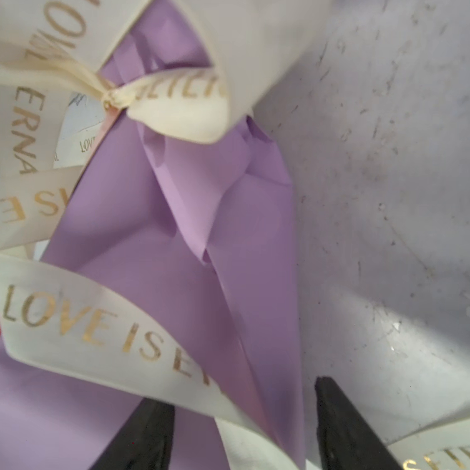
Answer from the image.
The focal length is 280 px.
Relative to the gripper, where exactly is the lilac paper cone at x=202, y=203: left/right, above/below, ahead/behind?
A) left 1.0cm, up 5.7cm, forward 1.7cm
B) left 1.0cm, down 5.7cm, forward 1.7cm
A) left 1.0cm, up 5.7cm, forward 1.7cm
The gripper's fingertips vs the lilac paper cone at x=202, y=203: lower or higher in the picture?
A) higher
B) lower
B) lower
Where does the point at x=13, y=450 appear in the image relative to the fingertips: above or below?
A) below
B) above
A) below
